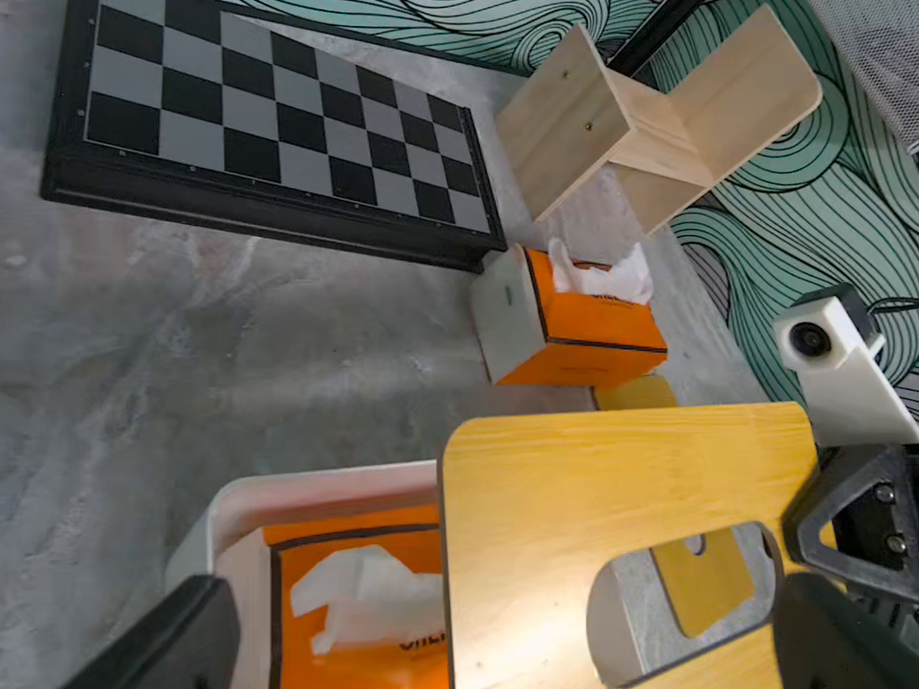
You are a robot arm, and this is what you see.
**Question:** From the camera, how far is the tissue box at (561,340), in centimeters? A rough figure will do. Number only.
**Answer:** 42

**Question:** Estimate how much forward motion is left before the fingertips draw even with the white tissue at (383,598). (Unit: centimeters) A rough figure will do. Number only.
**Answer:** 10

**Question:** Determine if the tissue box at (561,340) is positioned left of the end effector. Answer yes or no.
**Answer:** no

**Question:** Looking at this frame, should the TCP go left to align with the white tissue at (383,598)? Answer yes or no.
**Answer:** yes

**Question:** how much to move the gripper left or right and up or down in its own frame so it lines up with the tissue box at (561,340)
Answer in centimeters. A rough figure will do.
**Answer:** right: 4, down: 14

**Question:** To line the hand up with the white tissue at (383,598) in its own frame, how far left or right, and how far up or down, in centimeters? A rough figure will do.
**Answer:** left: 5, down: 14

